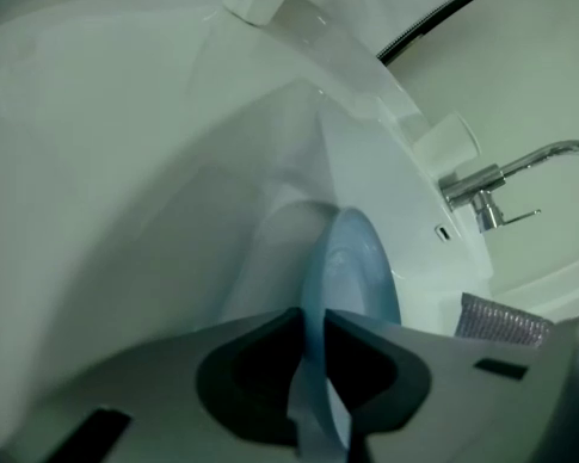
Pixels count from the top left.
- What's the distance from my viewpoint to the spot at <406, 96>?
- Its depth is about 182mm.
- The spot at <383, 91> — depth?
- 183mm or so.
- Where along the depth axis is the spot at <468, 265>, counting from the camera?
- It's 276mm away.
- The spot at <435, 192> and the spot at <468, 265>: distance?
- 239mm or so.
- Can you tell me which is farther away, the spot at <411, 218> or the spot at <435, 192>?
- the spot at <411, 218>
